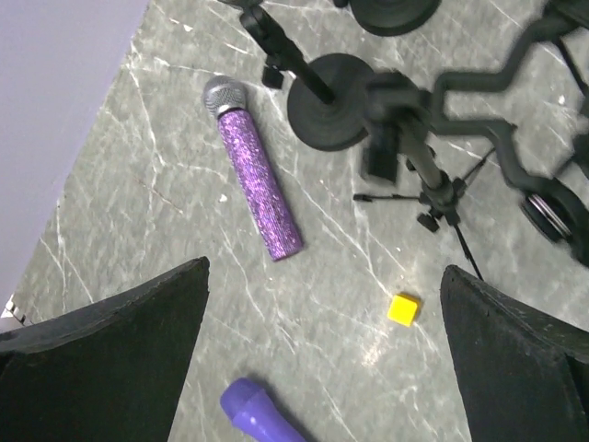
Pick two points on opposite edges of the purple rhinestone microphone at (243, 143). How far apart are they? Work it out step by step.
True size ≈ 23.2 cm
Endpoints: (217, 77), (288, 255)
Apparent size = sqrt((288 - 217)^2 + (255 - 77)^2) = 192 px
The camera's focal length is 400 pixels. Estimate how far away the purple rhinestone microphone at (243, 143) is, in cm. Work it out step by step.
Distance from the camera = focal length * true size / apparent size = 400 * 23.2 / 192 = 48.3 cm
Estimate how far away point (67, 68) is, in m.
0.542
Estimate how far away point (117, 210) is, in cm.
56.9
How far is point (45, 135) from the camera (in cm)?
56.1
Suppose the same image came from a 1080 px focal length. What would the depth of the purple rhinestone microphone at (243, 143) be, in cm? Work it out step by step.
Distance from the camera = focal length * true size / apparent size = 1080 * 23.2 / 192 = 130.5 cm
